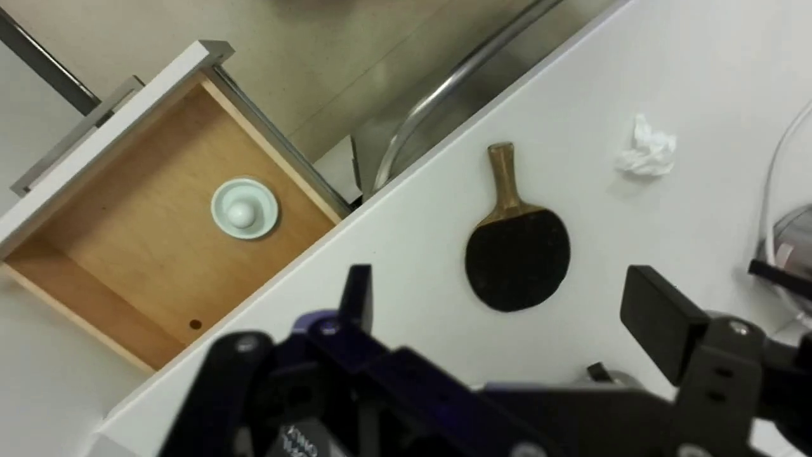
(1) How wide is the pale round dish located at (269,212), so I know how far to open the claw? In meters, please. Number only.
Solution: 0.103
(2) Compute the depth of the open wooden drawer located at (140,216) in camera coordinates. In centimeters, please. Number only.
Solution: 71.8
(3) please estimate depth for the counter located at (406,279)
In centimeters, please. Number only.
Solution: 66.5
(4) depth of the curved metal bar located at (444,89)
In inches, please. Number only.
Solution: 27.0
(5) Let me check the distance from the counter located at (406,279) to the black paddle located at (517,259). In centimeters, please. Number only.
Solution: 15.8
